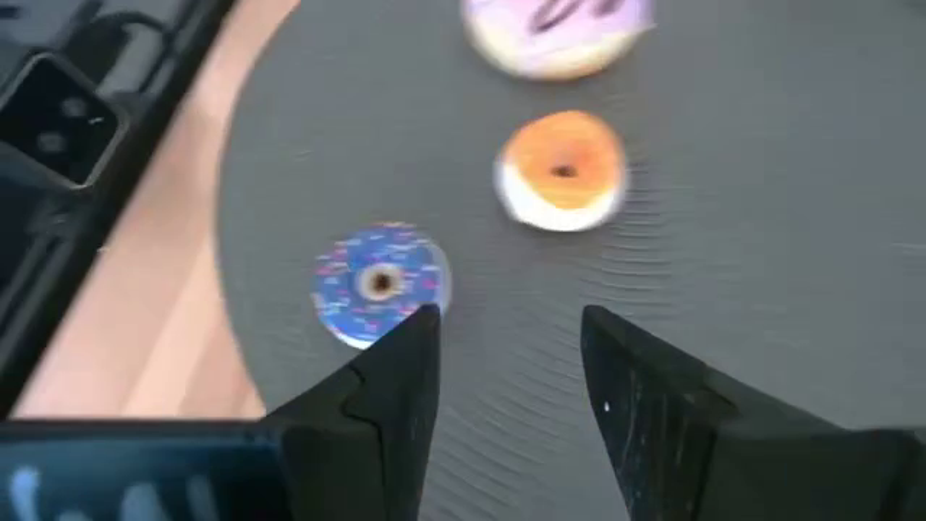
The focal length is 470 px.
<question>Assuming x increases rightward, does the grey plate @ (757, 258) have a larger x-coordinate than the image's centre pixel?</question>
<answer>Yes</answer>
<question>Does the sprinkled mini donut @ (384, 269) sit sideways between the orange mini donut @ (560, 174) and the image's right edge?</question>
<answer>No</answer>
